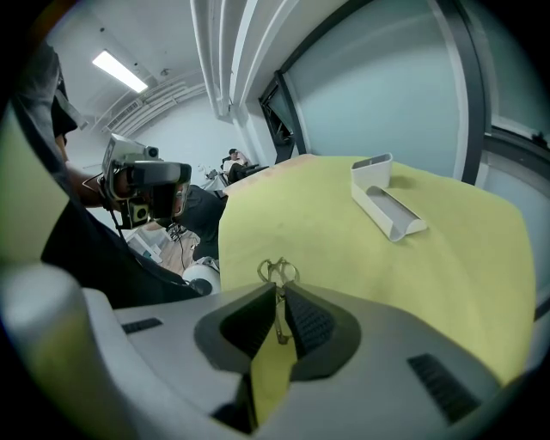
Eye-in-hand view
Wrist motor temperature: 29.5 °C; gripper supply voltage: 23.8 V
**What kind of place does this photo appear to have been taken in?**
It appears to be an indoor room with white walls and exposed pipes along the ceiling.

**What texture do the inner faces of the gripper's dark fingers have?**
A ridged, bumpy texture

**Is pixel x=193, y=223 set back farther from the camera than pixel x=369, y=212? Answer yes or no.**
yes

**So is pixel x=188, y=146 further from the camera than 1 m, would you say? Answer yes or no.**
yes

**i need the depth for the yellow-green cloth near x=344, y=250
No need to be exact.**
~0.21 m

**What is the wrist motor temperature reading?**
The wrist motor temperature is 29.5 °C.

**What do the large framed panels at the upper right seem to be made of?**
They seem to be made of frosted glass.

